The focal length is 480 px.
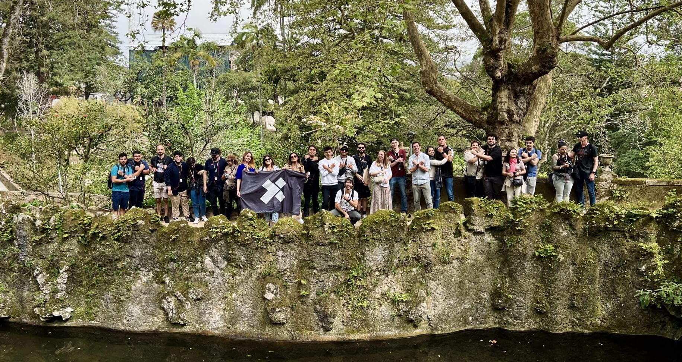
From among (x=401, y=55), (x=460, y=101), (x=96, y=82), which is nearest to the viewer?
(x=460, y=101)

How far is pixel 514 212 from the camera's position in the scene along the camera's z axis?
8150 millimetres

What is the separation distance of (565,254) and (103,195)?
1263 centimetres

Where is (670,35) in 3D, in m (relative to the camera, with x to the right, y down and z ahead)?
(8.26, -3.64, 11.92)

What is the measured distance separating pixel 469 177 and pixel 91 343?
7616mm

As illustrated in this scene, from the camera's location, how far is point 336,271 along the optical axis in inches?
313

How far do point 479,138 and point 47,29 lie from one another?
29.2 metres

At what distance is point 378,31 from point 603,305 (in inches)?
236

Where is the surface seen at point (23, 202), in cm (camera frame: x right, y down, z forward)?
(-721, 50, 1083)

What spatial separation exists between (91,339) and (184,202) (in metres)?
3.58

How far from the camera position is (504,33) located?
407 inches

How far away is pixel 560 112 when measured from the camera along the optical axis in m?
20.3

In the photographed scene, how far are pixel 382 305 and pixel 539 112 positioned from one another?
7.19 metres

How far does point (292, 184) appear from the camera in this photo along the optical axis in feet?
32.5

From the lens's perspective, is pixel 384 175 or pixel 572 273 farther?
pixel 384 175

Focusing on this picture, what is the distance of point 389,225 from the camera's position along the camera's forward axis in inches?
313

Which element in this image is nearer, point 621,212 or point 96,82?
point 621,212

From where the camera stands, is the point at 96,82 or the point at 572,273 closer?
the point at 572,273

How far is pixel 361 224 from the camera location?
799cm

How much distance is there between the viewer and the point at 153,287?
816 centimetres

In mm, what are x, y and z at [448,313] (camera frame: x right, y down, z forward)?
(1815, 2244, 8016)

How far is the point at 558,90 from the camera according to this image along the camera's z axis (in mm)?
15490

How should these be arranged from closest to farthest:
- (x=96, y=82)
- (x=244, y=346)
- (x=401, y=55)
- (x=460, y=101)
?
(x=244, y=346) → (x=460, y=101) → (x=401, y=55) → (x=96, y=82)
